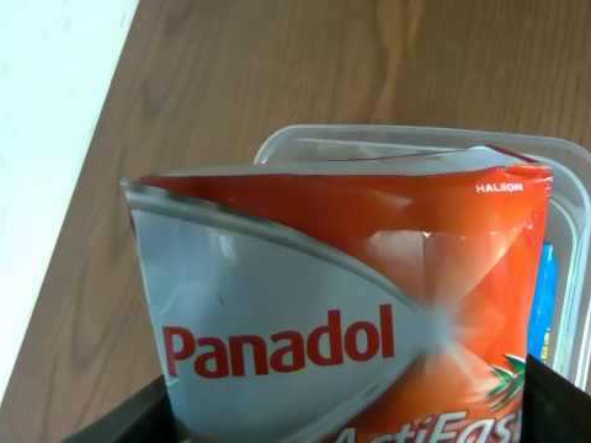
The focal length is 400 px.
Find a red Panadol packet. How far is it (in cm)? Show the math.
Location: (340, 271)
Endpoints: (150, 307), (532, 294)
Size in the image = √((532 − 150)² + (307 − 294)²) = 382 px
Real size ≈ 6.2 cm
Depth = focal length × real size ÷ size in the image = 400 × 6.2 ÷ 382 = 6.5 cm
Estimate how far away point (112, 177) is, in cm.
39.8
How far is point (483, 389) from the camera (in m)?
0.066
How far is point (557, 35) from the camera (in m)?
0.225
